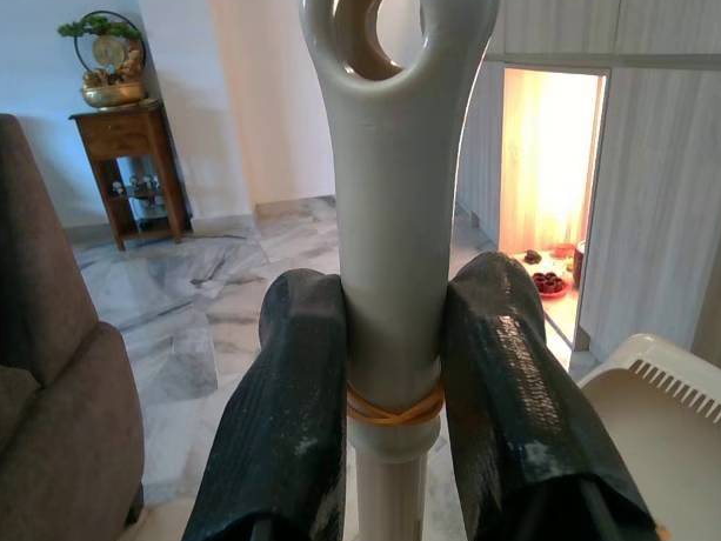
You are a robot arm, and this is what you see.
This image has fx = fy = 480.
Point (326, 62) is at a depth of 7.0 cm.
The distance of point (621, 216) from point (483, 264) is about 110.5 cm.
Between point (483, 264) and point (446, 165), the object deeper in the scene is point (483, 264).
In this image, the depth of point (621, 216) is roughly 105.9 cm.
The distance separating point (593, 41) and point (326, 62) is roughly 124.7 cm.
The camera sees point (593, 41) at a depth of 108.5 cm.
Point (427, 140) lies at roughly 7.1 cm from the camera.
